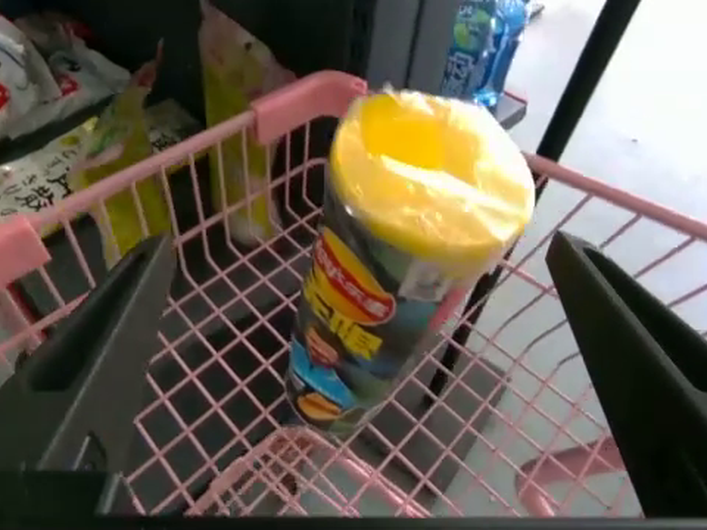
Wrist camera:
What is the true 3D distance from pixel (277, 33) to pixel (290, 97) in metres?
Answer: approx 0.174 m
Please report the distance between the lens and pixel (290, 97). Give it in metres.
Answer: Around 0.328 m.
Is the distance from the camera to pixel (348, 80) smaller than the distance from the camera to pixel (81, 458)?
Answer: No.
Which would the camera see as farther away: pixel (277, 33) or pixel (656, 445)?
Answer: Pixel (277, 33) is deeper.
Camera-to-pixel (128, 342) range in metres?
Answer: Its depth is about 0.091 m.
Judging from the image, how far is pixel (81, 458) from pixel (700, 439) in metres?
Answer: 0.093 m
